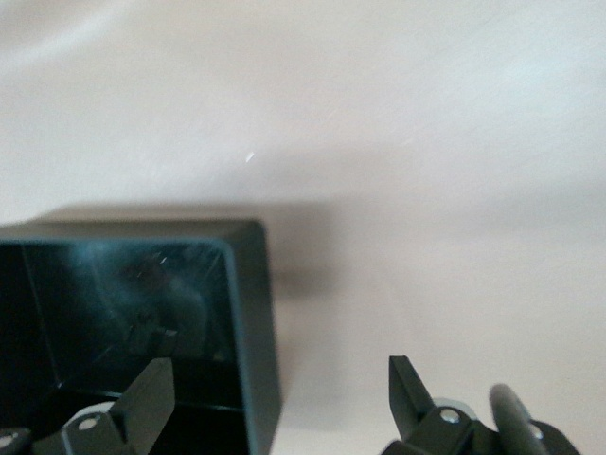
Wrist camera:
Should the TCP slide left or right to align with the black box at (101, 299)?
left

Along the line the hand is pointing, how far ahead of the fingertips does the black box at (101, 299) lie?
233 mm

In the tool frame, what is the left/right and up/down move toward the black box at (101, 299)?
left 210 mm; down 44 mm

